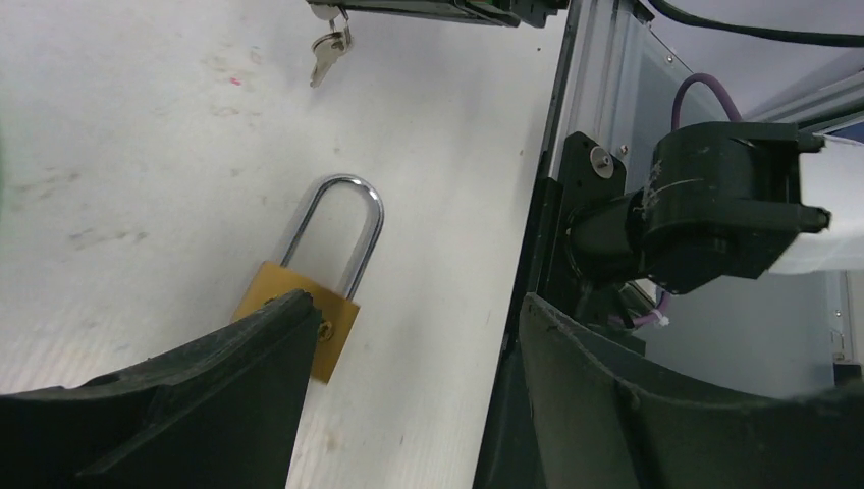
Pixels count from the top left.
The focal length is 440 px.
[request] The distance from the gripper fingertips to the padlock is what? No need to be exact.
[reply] Roughly 0.10m.
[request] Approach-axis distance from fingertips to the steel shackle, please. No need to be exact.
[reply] Roughly 0.12m.
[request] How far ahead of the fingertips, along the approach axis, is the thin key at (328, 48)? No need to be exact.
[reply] Roughly 0.11m.
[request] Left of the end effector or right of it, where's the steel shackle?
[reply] Left.
